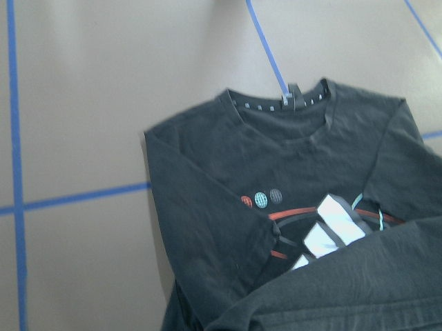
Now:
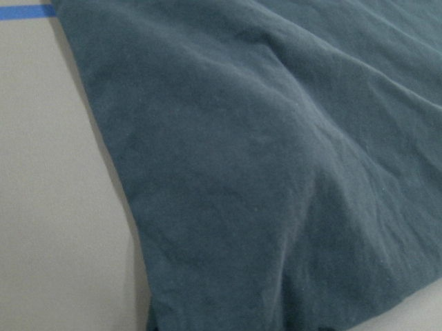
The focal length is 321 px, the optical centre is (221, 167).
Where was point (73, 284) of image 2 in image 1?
out of view
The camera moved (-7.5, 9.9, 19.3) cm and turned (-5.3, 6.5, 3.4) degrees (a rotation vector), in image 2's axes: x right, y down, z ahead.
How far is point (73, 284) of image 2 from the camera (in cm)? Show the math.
Match in image 1: out of view, so can't triangulate
Estimated depth ~ 14.5 cm
